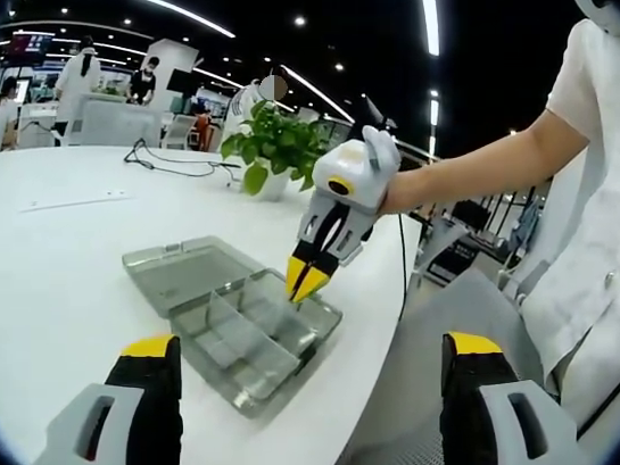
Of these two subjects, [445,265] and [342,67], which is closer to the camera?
[445,265]

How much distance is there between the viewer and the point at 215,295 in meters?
0.217

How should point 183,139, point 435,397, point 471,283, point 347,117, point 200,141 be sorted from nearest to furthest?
point 435,397
point 471,283
point 183,139
point 200,141
point 347,117

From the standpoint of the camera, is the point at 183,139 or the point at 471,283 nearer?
the point at 471,283

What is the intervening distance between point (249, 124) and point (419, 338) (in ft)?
2.350

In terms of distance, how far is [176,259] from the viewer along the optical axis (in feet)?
0.924

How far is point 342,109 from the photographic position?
5035 millimetres

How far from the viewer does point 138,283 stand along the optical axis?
20.4 cm

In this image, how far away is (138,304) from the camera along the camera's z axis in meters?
0.211

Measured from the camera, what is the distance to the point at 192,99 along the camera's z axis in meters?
3.093

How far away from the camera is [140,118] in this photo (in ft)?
2.782

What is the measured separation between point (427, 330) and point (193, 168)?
881 millimetres

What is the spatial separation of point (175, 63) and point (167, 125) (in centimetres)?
270.8

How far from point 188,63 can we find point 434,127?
5487 mm

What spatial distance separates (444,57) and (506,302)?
3657mm

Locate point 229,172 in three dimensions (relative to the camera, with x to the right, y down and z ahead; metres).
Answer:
(-0.336, -0.252, 0.939)

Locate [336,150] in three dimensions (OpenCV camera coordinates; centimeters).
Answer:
(2.6, -8.0, 22.3)

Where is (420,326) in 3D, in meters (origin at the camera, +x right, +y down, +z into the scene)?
(0.167, 0.143, 0.316)

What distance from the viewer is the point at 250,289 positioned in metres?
0.288

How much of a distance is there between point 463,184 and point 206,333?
1.167 ft

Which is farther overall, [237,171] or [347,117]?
[347,117]

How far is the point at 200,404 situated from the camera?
0.486ft

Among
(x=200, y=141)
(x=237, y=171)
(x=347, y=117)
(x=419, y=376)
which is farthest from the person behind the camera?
(x=347, y=117)
